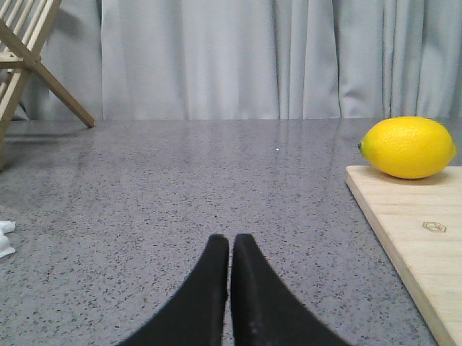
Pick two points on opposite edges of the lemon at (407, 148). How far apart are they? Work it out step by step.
Actual size ≈ 6.3 cm
Edges: (407, 116), (407, 179)
Size in the image = 179 - 116 = 63 px
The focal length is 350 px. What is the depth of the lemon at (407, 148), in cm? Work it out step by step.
Depth = focal length × actual size / size in the image = 350 × 6.3 / 63 = 35.0 cm
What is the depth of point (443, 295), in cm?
21.1
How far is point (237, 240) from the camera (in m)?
0.108
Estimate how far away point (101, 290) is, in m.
0.251
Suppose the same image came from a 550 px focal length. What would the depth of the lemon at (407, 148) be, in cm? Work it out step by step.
Depth = focal length × actual size / size in the image = 550 × 6.3 / 63 = 55.0 cm
